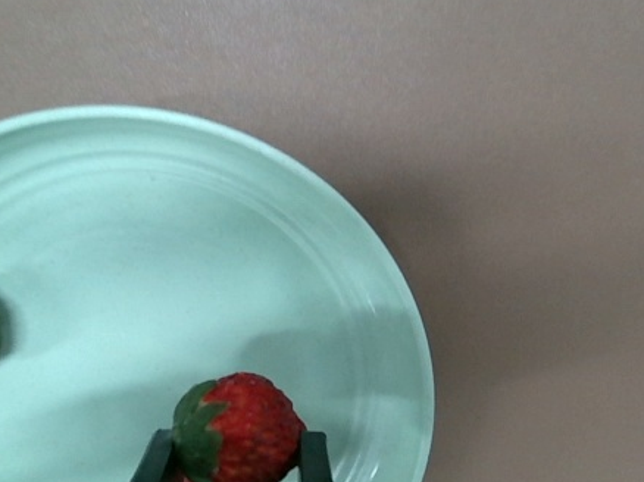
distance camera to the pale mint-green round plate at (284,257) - 19.1 cm.
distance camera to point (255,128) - 18.6 cm.
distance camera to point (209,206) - 18.5 cm.
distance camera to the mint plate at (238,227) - 18.8 cm.
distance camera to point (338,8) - 18.1 cm.
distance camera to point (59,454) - 19.9 cm.
